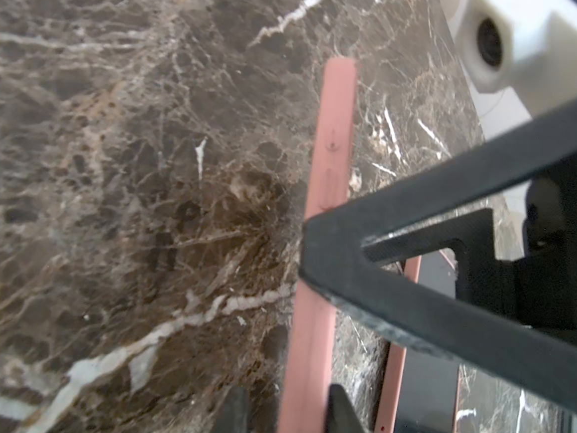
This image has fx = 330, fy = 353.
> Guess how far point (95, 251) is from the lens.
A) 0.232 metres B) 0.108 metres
B) 0.108 metres
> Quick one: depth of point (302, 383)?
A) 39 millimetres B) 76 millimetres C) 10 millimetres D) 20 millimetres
B) 76 millimetres
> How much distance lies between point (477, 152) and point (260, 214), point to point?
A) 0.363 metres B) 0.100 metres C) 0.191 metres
B) 0.100 metres
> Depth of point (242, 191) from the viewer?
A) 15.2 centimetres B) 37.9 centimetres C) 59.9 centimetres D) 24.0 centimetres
A) 15.2 centimetres
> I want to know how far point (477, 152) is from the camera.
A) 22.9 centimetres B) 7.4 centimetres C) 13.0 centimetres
B) 7.4 centimetres
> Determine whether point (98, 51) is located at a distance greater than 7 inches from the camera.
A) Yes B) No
B) No
